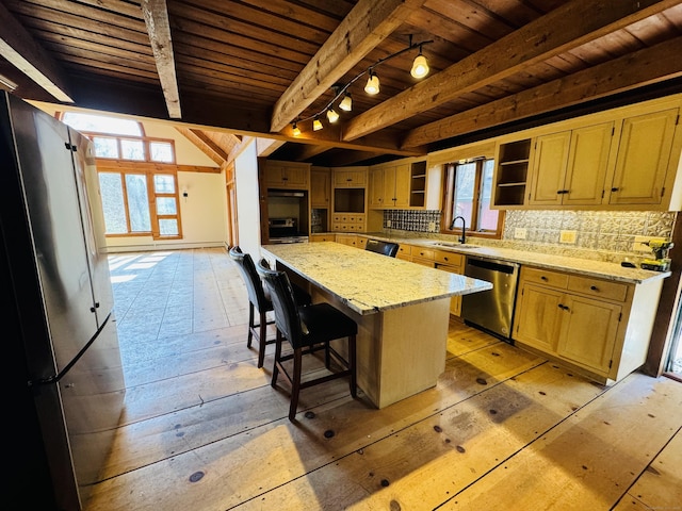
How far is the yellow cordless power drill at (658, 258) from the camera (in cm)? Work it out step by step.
Edges: (640, 263), (670, 263)
True span ≈ 23.0 cm
Span in pixels = 670 - 640 = 30 px
Focal length ≈ 280 px
Distance = focal length * true span / span in pixels = 280 * 23.0 / 30 = 214.7 cm
